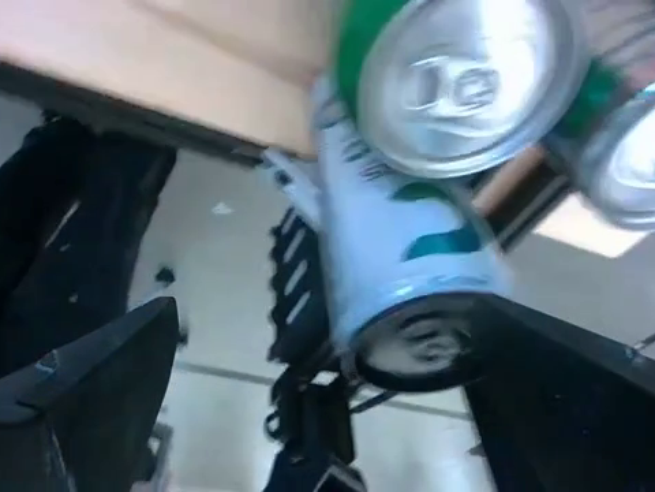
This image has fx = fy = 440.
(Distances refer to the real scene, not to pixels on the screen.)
Q1. Give an estimate of the distance between the point at (x=105, y=448) and the point at (x=111, y=361).
A1. I get 1.4 centimetres.

Q2. Calculate the distance from the point at (x=71, y=97) to the point at (x=501, y=26).
A2. It comes to 21.3 centimetres.

Q3. Which of the point at (x=238, y=469) and the point at (x=224, y=312) is at the front, depth-wise?
A3. The point at (x=224, y=312) is closer.

Q4. Is the point at (x=501, y=26) located more distant from the camera compared to the point at (x=111, y=361)?
A4. Yes

Q5. Who is nearer to the camera, the point at (x=105, y=448) or the point at (x=292, y=198)?
A5. That's the point at (x=105, y=448).

Q6. In the actual world, the point at (x=292, y=198) is how far from the point at (x=238, y=469)?
A6. Straight line: 264.3 centimetres.

